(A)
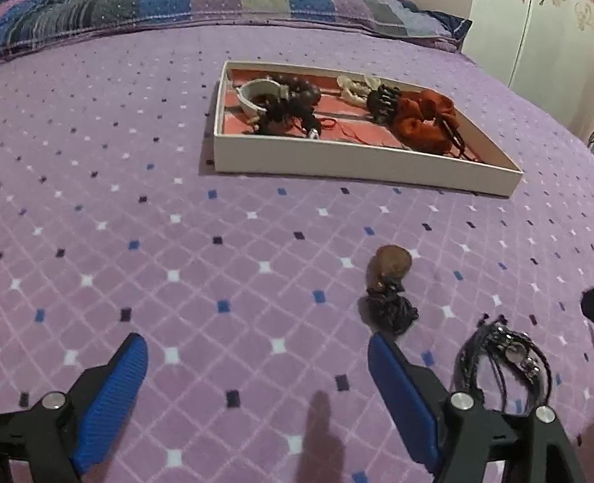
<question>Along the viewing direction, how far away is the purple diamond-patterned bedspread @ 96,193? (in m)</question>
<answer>0.223 metres</answer>
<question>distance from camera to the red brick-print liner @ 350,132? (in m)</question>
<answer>0.353 metres</answer>
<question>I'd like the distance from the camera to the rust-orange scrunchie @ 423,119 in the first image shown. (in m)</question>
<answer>0.359 metres</answer>
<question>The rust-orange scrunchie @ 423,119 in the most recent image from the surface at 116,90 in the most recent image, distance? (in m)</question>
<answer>0.422 metres</answer>
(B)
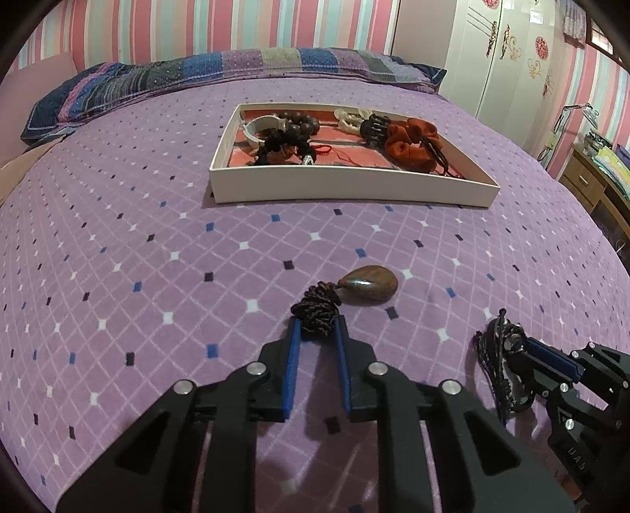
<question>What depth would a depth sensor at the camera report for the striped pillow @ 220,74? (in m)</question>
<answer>0.695 metres</answer>
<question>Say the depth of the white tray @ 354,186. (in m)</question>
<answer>0.208 metres</answer>
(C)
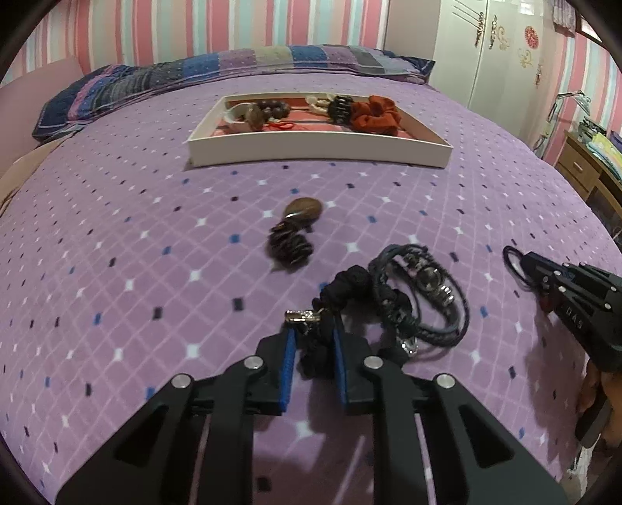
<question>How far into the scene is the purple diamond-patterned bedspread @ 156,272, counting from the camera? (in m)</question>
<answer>0.141 metres</answer>
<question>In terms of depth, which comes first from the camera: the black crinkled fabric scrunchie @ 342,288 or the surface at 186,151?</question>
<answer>the black crinkled fabric scrunchie @ 342,288</answer>
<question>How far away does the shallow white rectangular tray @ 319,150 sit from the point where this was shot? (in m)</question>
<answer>0.248 metres</answer>
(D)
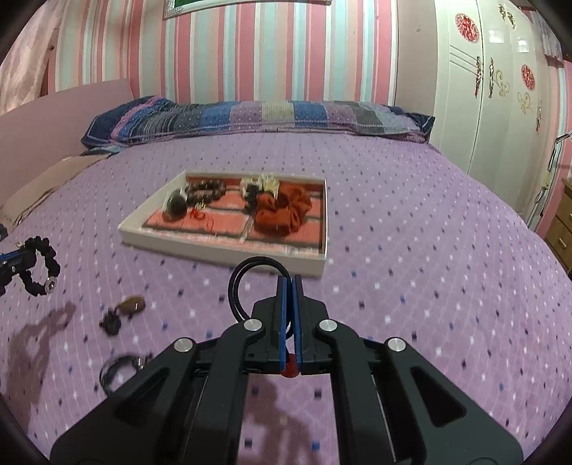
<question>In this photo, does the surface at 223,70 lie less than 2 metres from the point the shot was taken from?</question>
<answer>yes</answer>
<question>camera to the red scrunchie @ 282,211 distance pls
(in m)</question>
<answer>0.332 metres</answer>
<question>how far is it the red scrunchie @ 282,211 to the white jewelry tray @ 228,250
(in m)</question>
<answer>0.106 metres</answer>
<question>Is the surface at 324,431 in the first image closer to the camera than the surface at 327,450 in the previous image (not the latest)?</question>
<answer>no</answer>
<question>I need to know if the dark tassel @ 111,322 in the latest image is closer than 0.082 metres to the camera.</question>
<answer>no</answer>
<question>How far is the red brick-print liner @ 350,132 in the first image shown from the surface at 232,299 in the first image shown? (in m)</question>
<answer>0.255 metres</answer>
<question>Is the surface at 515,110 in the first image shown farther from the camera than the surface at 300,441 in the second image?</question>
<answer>yes</answer>
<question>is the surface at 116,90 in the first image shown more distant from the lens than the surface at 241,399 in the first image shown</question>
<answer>yes</answer>
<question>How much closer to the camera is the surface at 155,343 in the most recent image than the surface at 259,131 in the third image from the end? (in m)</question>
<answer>0.117 metres</answer>
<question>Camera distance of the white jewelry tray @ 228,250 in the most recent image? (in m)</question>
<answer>0.267 metres</answer>
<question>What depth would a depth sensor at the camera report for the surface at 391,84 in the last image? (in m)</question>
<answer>1.352 metres</answer>
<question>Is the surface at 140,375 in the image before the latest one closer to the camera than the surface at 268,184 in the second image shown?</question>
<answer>yes</answer>
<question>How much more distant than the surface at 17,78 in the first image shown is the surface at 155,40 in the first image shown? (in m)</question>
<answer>0.191 metres</answer>
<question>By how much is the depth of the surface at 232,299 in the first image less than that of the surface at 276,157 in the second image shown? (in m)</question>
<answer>0.065 metres</answer>
